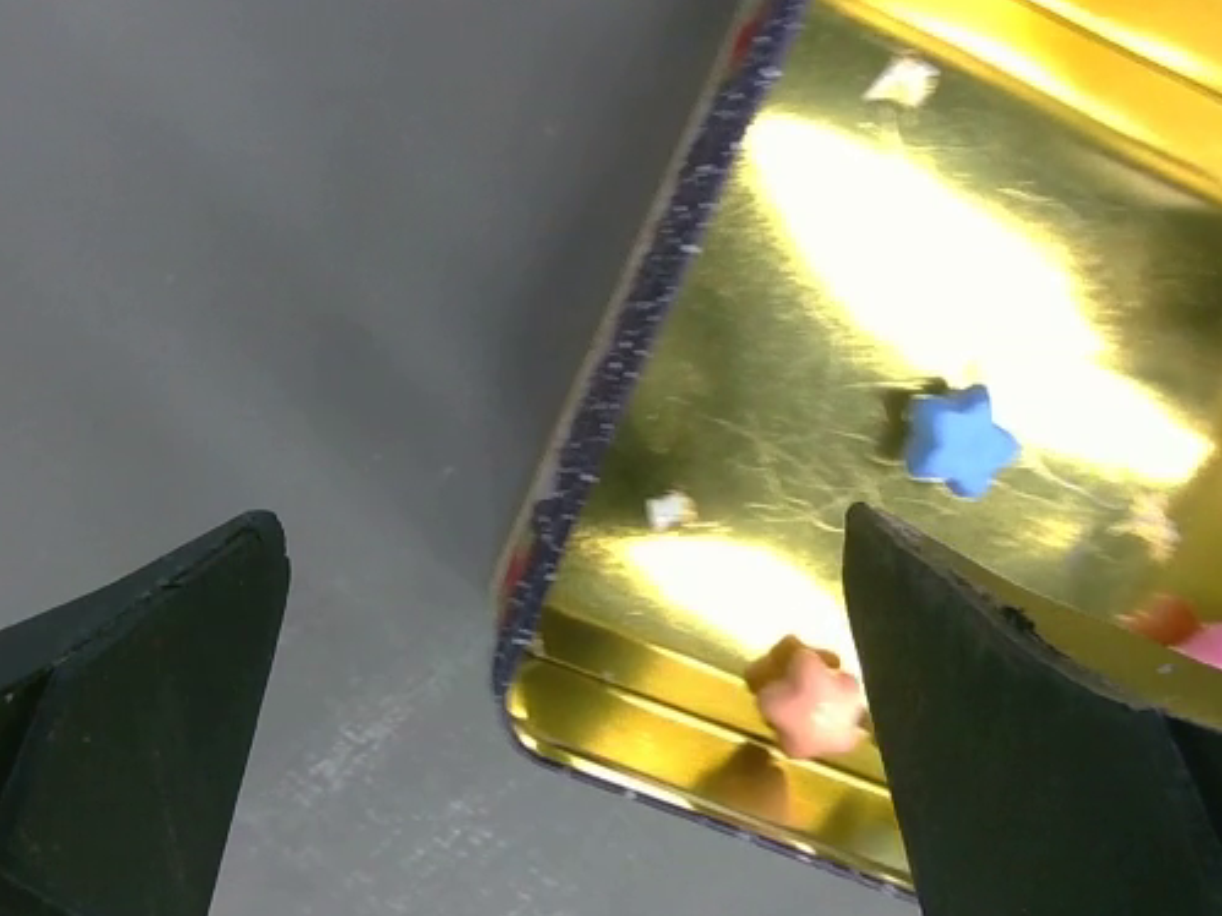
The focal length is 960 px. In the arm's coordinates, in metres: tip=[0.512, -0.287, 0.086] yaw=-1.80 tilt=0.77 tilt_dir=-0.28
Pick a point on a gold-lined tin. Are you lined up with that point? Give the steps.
Gold-lined tin: at (1071, 224)
Going straight down, the gripper lands at: (556, 515)
Gap right in the picture ~ 0.115 m
Gap up in the picture ~ 0.053 m
Picture right, in the arm's axes = (cos(yaw), sin(yaw)) = (cos(-1.80), sin(-1.80)) = (-0.227, -0.974)
Picture up, in the arm's axes = (-sin(yaw), cos(yaw)) = (0.974, -0.227)
Move = gap right * picture right + gap up * picture up = 0.115 * (-0.227, -0.974) + 0.053 * (0.974, -0.227) = (0.026, -0.124) m
Target = tip + move = (0.512, -0.287) + (0.026, -0.124) = (0.538, -0.411) m
Distance to move = sqrt(0.026**2 + (-0.124)**2) = 0.127 m
Lined up (within 0.02 m)? 0.127 >= 0.02, so no
